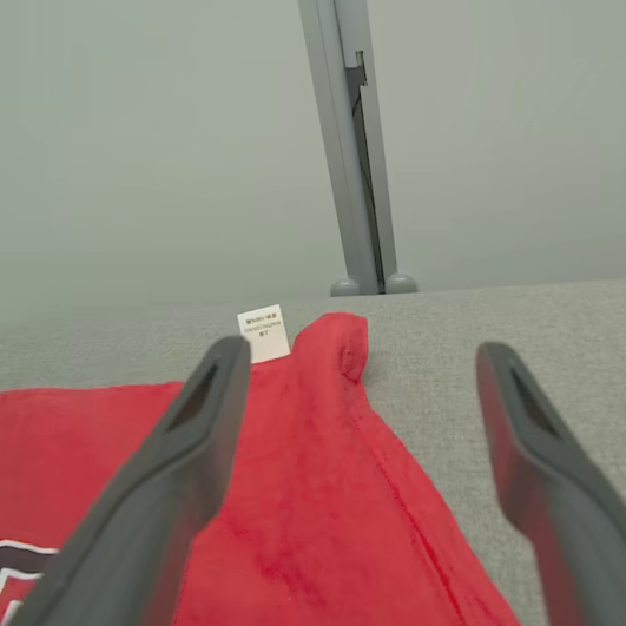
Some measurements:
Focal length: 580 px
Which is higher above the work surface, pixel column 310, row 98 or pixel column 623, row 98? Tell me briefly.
It's pixel column 310, row 98.
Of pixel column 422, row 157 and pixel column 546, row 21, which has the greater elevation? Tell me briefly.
It's pixel column 546, row 21.
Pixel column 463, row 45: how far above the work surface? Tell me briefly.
Its height is 0.136 metres.
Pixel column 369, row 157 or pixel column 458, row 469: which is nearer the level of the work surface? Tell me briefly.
Pixel column 458, row 469 is lower.
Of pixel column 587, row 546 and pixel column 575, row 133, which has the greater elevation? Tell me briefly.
Pixel column 587, row 546 is higher.
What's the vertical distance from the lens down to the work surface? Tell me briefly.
The camera is at 0.176 metres.
